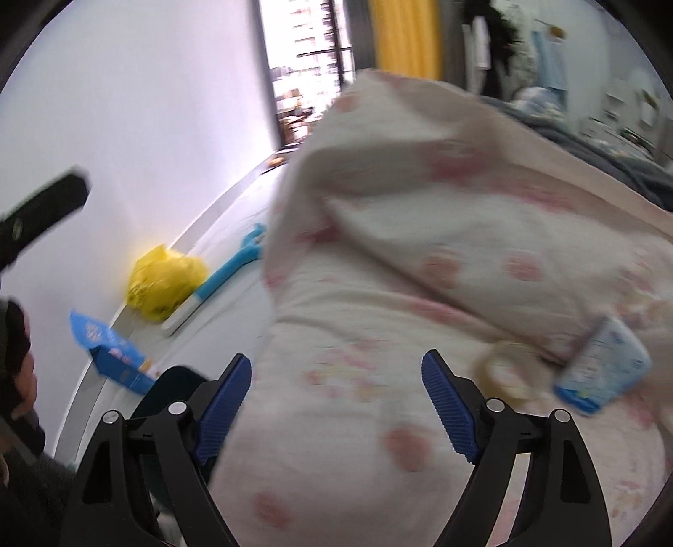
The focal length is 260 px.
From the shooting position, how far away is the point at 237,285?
3.019ft

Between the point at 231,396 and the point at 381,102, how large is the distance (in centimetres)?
25.1

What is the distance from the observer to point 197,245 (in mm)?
1183

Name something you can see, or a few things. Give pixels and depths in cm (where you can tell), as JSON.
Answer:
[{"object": "dark bin", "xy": [177, 391], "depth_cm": 37.3}, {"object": "blue snack bag", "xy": [114, 358]}, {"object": "tape roll", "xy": [505, 370], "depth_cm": 15.0}, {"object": "pink quilt", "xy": [379, 328], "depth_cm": 18.6}, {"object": "small blue-and-white packet", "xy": [606, 366]}]

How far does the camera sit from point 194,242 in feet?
3.874

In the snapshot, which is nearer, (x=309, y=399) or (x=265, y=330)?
(x=309, y=399)

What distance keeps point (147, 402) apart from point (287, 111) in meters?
2.516

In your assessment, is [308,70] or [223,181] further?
[308,70]

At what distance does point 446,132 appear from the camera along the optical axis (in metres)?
0.178

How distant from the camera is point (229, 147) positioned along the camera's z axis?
137.1 centimetres

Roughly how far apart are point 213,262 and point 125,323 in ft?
1.567

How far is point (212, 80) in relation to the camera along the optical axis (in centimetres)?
103.0

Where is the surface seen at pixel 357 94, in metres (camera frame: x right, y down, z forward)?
(0.021, -0.182, 0.200)

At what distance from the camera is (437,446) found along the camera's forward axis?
12.0 cm

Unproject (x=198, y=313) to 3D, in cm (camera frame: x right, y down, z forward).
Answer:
(-49.7, 10.8, 83.6)

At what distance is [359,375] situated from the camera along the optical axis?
15.9 cm

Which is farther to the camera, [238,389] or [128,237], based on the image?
[128,237]

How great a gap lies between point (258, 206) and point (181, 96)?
2.601 feet
